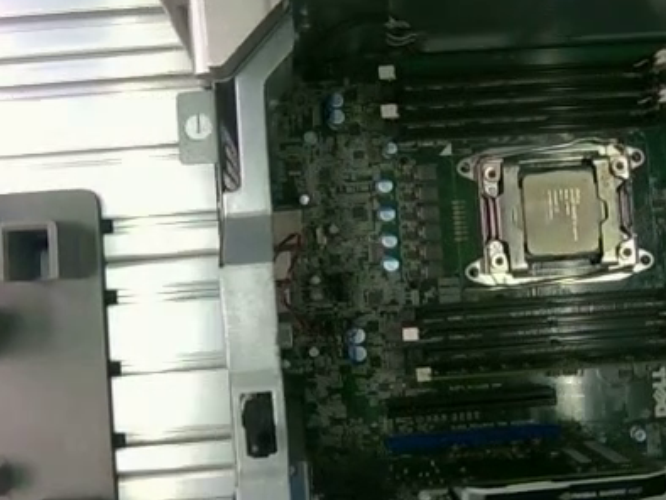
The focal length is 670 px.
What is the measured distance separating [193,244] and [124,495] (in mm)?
144

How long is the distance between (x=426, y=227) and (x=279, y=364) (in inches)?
6.69

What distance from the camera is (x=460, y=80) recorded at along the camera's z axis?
36.2cm

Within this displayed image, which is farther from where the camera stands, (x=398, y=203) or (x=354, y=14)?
(x=398, y=203)

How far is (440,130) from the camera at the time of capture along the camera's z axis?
36.0cm

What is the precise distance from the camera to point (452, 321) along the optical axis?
0.358 m

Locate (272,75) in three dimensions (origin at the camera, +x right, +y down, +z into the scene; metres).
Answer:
(-0.021, -0.060, 0.228)

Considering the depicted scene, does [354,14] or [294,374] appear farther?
[294,374]

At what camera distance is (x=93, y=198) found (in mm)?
365

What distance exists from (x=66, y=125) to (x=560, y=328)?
0.293m

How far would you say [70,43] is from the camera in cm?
37.1

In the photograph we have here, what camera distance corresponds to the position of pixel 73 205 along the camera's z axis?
0.364 meters

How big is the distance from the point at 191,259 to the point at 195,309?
2.8cm

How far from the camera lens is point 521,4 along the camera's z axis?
299 mm

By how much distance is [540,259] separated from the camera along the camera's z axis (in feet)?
1.180

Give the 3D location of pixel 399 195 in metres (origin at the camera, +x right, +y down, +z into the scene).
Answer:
(0.035, -0.029, 0.360)

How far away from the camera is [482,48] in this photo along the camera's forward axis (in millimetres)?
363

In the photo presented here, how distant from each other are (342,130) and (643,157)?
0.164 meters

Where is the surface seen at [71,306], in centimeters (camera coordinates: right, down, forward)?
(-14.3, 3.1, 36.1)

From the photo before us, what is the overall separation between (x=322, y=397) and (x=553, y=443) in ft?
0.387

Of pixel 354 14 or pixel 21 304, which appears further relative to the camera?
pixel 21 304
